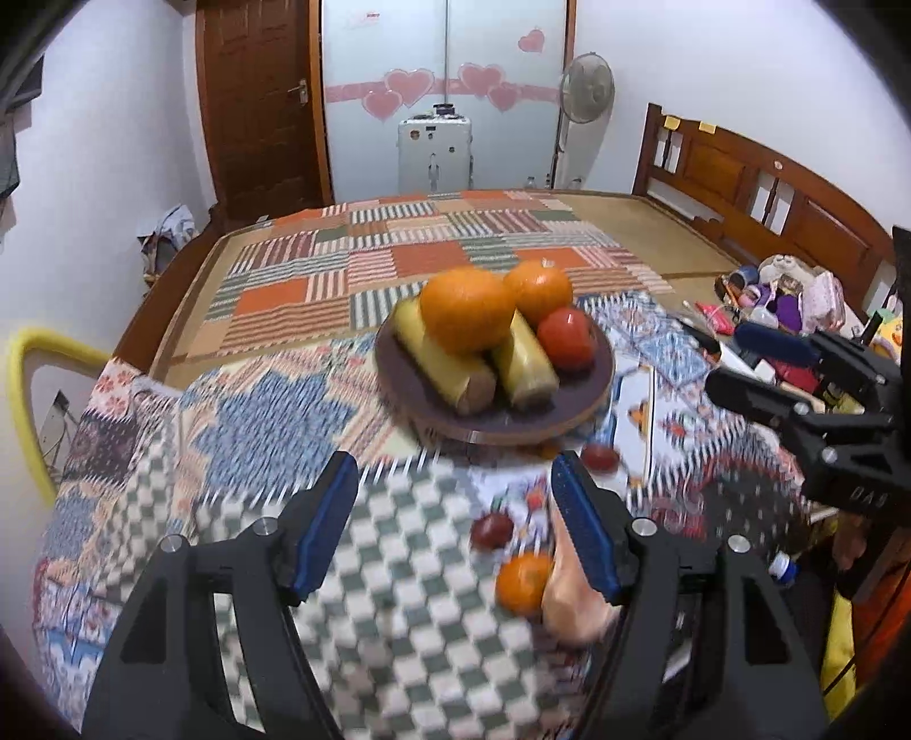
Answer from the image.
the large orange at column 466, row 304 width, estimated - 57 mm
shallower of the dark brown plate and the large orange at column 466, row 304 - the large orange
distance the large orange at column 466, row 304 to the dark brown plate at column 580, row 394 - 112 mm
